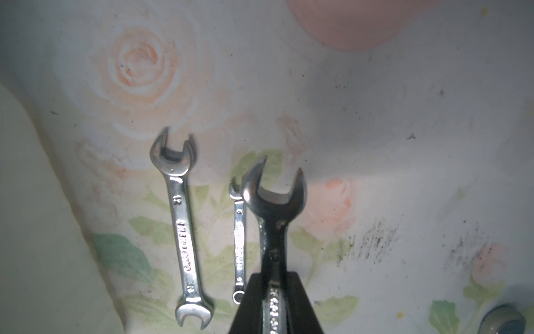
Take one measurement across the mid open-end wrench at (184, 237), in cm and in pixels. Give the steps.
Actual span ≈ 14.4 cm
Edge pixels: (167, 127), (197, 316)
Apparent span = √((197 - 167)² + (316 - 127)²) = 191 px
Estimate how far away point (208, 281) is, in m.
0.153
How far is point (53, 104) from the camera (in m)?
0.115
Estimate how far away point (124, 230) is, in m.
0.138
